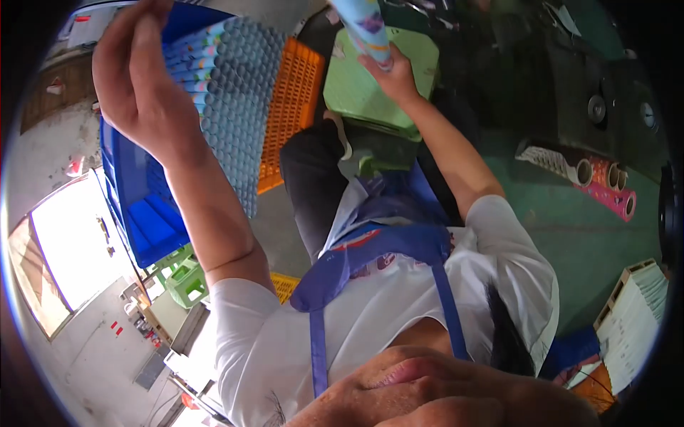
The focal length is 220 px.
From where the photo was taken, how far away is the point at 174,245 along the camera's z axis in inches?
19.30

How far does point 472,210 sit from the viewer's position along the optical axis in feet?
1.033

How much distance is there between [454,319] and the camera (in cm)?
17.3

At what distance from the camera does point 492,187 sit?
0.327m

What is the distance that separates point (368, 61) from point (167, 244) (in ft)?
2.244

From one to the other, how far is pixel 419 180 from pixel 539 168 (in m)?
0.858

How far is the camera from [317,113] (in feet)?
3.243

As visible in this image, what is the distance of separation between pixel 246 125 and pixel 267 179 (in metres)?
0.351

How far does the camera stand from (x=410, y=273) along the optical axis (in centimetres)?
24.4

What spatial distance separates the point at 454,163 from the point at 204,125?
1.755 feet

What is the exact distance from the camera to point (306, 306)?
0.776 feet

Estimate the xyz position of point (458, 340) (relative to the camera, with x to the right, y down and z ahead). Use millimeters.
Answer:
(105, 113, 156)

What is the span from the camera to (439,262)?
23.0 cm

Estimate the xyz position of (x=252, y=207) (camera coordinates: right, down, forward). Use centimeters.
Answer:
(-31.0, -3.2, 71.7)

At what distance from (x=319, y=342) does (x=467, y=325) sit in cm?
14.7

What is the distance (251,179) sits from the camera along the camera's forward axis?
65.8 centimetres

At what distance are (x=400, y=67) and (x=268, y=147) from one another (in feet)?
2.026

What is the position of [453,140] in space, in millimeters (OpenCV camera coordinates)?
(197, -135, 336)
